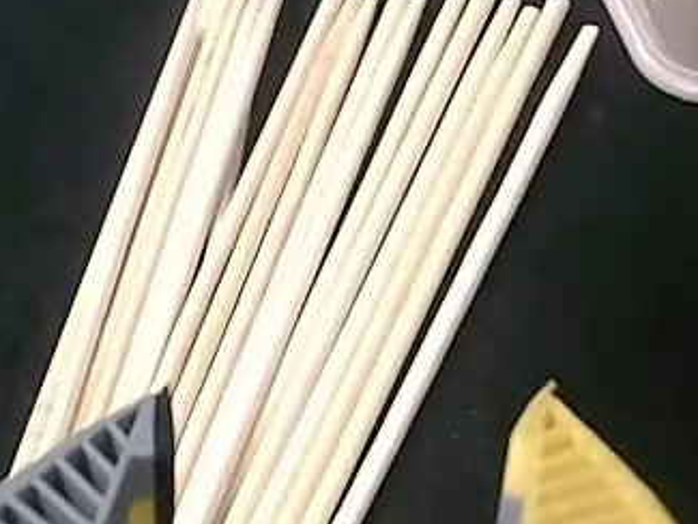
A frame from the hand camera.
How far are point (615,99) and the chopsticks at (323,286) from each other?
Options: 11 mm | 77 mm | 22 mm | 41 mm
77 mm
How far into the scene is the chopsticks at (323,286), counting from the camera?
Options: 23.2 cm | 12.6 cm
23.2 cm
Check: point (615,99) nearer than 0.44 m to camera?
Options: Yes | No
Yes
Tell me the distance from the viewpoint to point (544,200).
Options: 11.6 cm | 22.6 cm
22.6 cm
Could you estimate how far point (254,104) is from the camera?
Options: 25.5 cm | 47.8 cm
25.5 cm
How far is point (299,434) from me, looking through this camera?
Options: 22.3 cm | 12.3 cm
22.3 cm
